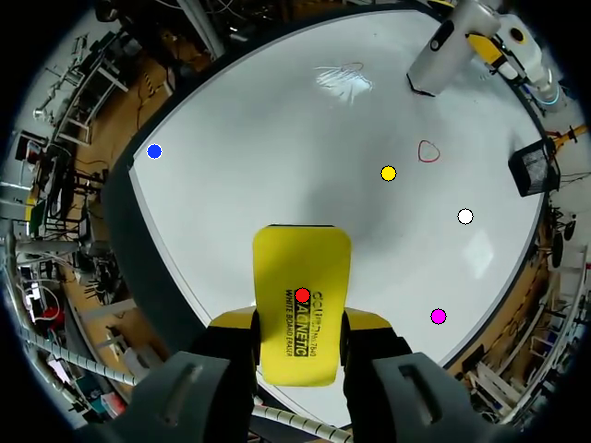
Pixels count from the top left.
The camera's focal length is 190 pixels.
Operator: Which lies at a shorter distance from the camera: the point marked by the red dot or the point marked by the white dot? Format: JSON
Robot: {"estimate": "point marked by the red dot"}
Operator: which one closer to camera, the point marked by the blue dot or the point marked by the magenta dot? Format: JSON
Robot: {"estimate": "point marked by the magenta dot"}
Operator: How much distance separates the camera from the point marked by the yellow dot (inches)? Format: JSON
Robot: {"estimate_in": 7.8}
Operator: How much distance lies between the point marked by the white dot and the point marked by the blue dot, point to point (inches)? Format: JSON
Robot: {"estimate_in": 18.4}
